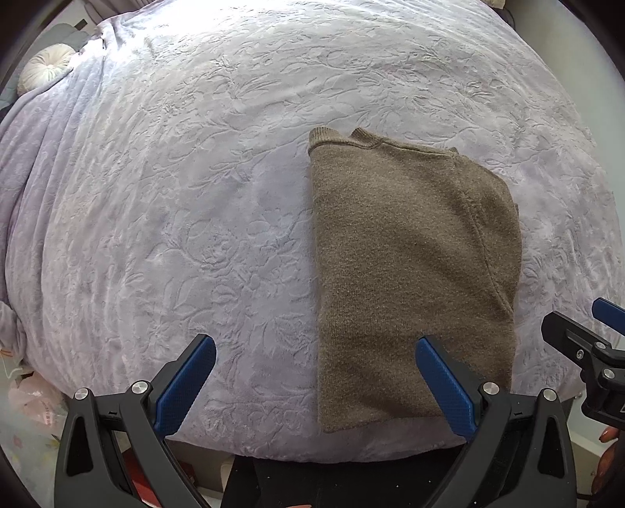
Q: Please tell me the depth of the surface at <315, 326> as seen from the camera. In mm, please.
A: Roughly 220mm
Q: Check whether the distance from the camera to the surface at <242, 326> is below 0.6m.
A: Yes
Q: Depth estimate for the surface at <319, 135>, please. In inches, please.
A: Roughly 8.6in
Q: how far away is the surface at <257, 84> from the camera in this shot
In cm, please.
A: Roughly 28.0cm
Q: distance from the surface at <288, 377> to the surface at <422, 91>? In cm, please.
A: Roughly 40.1cm
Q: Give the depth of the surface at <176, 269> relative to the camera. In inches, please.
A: Roughly 10.0in
